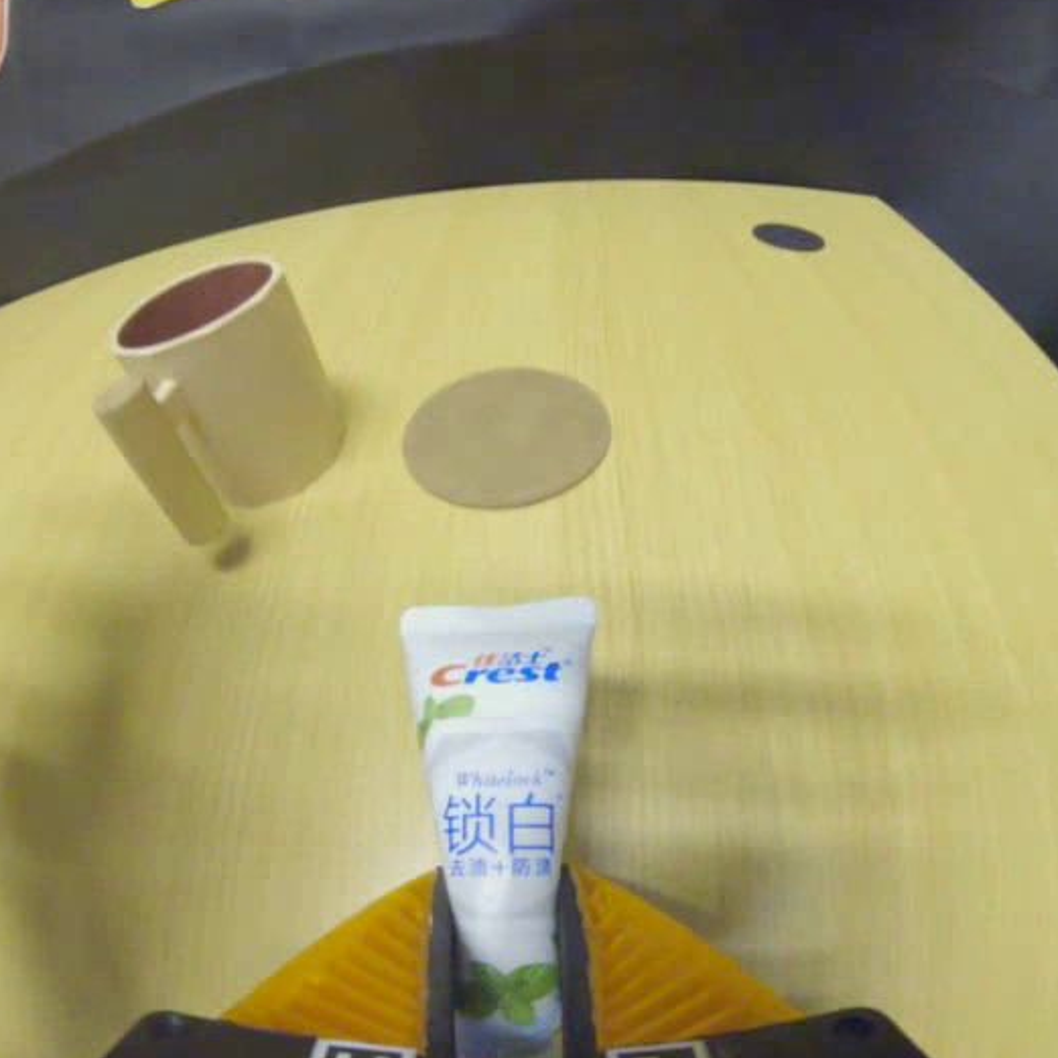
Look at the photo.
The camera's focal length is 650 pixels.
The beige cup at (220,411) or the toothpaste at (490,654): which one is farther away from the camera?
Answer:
beige cup
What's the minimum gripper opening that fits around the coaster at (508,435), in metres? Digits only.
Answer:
0.093
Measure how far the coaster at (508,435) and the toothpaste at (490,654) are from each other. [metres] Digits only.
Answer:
0.167
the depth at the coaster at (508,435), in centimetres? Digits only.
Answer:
28.4
